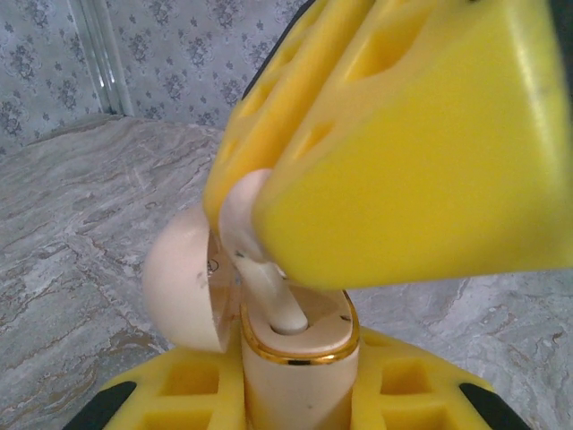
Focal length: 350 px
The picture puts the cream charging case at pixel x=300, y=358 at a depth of 5.3 cm.
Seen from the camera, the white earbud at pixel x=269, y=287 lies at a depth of 5.6 cm.
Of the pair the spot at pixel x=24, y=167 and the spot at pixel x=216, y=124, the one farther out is the spot at pixel x=216, y=124.
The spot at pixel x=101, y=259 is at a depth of 32.7 cm.
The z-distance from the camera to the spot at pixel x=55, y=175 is 44.7 cm.
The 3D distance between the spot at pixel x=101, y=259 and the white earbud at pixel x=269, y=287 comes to 32.1 cm.
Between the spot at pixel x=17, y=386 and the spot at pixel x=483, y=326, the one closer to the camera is the spot at pixel x=17, y=386.
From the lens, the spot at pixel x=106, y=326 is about 26.8 cm away.
